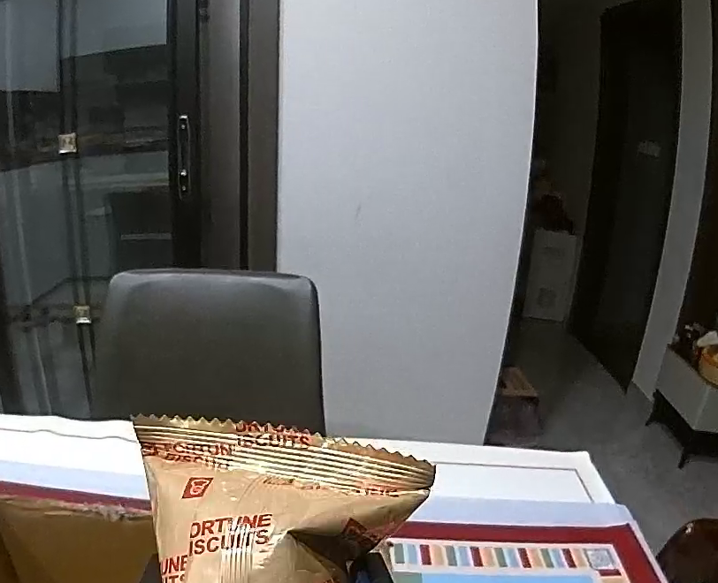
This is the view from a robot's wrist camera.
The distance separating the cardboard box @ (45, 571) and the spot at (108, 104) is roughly 1.32m.
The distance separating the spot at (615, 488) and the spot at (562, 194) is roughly 2.18m.
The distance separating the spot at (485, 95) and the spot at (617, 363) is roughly 2.06m.
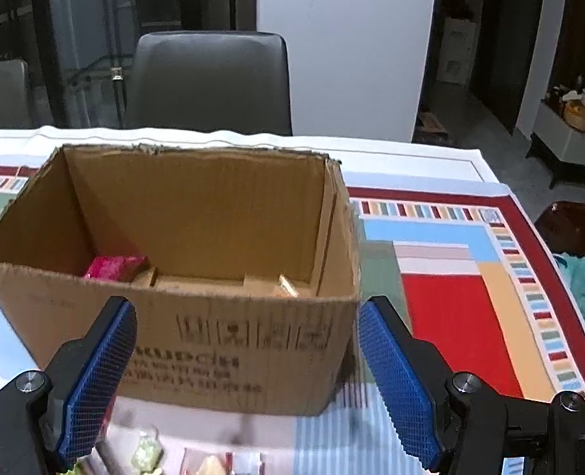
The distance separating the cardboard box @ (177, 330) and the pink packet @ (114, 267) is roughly 0.16m.
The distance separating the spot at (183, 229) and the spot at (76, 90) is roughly 1.53m.
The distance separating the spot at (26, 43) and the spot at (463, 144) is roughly 2.44m.
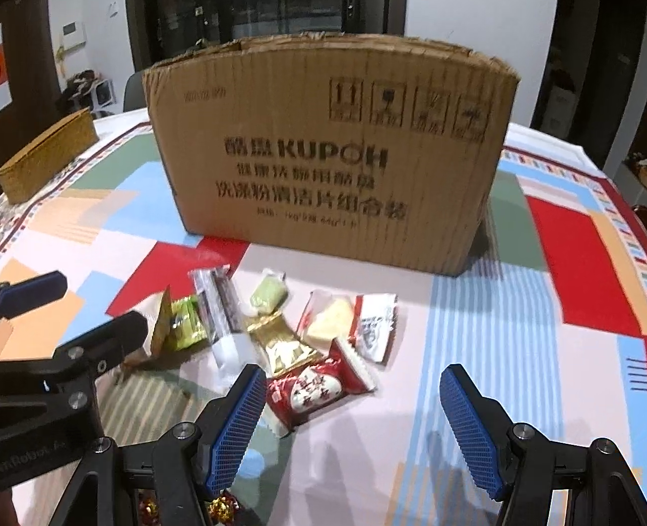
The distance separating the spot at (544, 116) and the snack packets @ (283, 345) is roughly 3.57m.
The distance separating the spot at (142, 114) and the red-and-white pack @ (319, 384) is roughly 0.85m.
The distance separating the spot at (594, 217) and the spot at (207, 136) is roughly 0.42m.
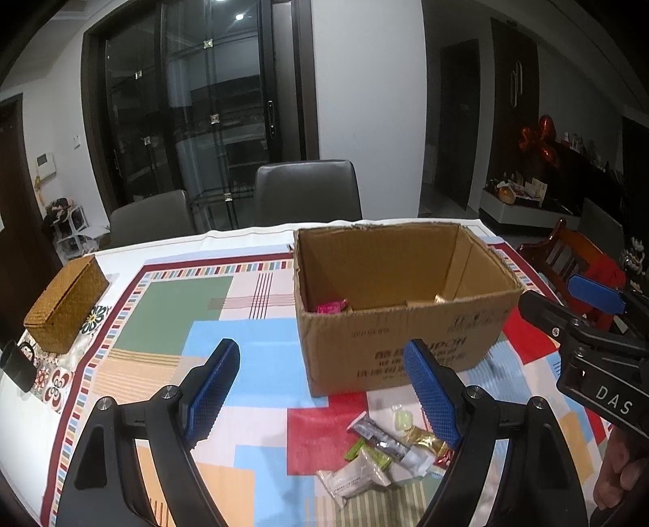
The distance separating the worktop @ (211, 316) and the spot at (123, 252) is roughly 0.53m.
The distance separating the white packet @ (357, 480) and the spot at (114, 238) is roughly 1.00m.
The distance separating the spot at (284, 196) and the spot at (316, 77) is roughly 0.71m.
